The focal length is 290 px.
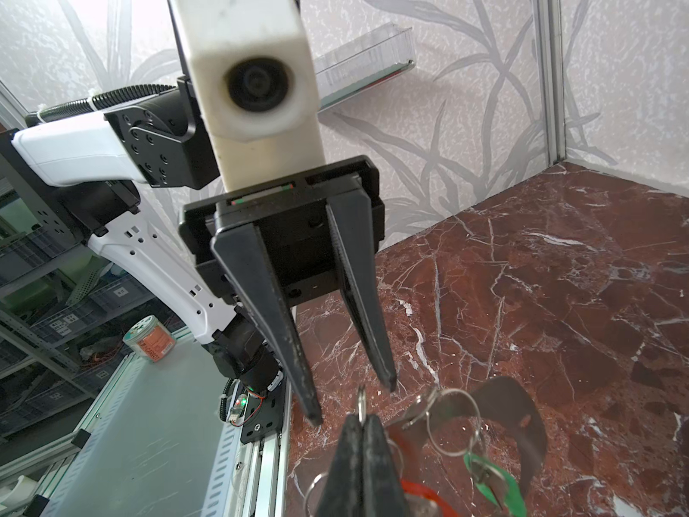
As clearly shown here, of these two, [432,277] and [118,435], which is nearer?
[432,277]

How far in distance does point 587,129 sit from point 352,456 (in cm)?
81.8

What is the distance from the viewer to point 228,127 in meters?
0.103

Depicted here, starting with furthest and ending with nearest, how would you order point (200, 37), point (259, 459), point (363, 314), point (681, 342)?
point (259, 459) > point (681, 342) > point (363, 314) > point (200, 37)

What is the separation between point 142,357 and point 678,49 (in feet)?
3.993

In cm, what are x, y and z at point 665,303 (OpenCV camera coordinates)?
(39.3, 5.2, 33.5)

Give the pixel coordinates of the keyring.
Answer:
[478,425]

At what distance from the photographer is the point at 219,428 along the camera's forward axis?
51.1 cm

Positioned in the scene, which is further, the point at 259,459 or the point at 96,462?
the point at 96,462

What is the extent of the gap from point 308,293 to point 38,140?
29.7 centimetres

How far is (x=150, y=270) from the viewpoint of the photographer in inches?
15.54

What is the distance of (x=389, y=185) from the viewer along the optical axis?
73.0 cm

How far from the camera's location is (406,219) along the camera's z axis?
2.547ft

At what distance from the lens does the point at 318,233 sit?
148mm

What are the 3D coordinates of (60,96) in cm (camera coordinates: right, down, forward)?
(-54.8, -29.4, 59.4)

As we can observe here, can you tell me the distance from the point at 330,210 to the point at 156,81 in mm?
661

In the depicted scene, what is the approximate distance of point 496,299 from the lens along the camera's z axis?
0.453m

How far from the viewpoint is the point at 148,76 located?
1.937 feet
